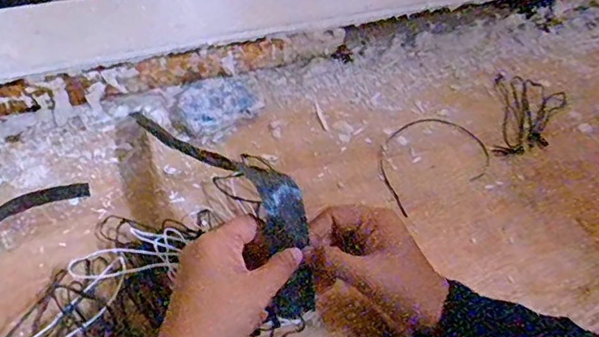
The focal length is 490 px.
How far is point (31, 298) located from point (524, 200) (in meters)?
0.469

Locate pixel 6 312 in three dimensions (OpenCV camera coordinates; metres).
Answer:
(-0.228, 0.112, 0.377)

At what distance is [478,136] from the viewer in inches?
22.57

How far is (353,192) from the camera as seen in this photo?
1.628 ft

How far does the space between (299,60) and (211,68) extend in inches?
4.49

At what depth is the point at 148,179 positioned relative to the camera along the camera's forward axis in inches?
18.97

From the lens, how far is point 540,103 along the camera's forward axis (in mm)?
625

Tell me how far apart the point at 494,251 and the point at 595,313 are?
92 mm

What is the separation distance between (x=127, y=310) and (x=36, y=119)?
0.259 meters

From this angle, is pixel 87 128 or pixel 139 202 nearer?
pixel 139 202

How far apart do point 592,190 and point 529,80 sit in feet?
0.587

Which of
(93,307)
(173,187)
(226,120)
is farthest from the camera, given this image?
(226,120)

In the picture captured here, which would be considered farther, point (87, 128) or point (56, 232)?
point (87, 128)

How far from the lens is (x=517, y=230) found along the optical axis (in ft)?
1.604

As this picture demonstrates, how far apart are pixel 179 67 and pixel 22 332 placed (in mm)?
311

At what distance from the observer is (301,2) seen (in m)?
0.629

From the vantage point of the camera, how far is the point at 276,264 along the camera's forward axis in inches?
13.77

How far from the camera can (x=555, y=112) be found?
618 millimetres

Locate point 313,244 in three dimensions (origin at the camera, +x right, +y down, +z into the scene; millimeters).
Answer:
(10, 56, 367)

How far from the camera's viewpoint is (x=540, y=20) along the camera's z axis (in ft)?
2.465

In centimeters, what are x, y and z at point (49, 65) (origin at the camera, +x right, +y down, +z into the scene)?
(-25.9, -10.6, 49.5)

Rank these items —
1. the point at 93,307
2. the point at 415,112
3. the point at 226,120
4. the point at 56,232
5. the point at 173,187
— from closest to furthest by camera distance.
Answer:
the point at 93,307 → the point at 56,232 → the point at 173,187 → the point at 226,120 → the point at 415,112
